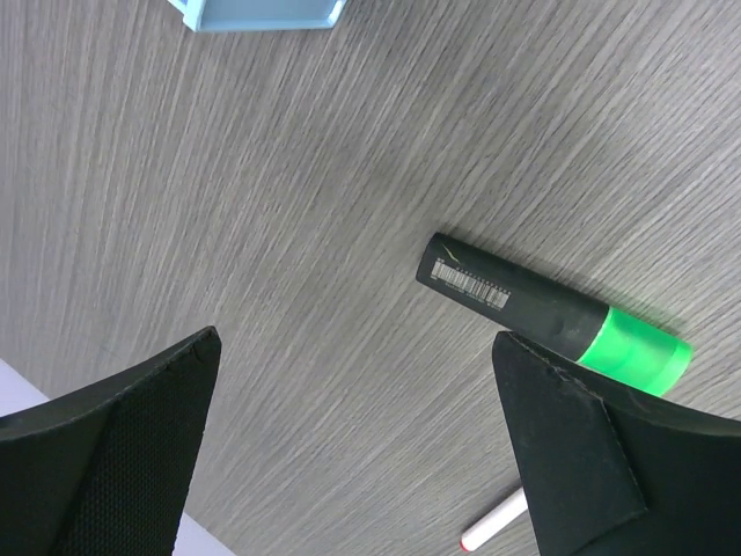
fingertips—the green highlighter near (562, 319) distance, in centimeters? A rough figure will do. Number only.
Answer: 8
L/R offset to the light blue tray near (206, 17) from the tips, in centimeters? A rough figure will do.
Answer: left by 4
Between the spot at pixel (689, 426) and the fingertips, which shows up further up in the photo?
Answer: the fingertips
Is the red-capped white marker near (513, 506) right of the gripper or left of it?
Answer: right
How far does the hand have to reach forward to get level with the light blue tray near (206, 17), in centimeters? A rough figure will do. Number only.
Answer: 4
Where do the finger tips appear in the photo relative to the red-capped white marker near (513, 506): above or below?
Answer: above
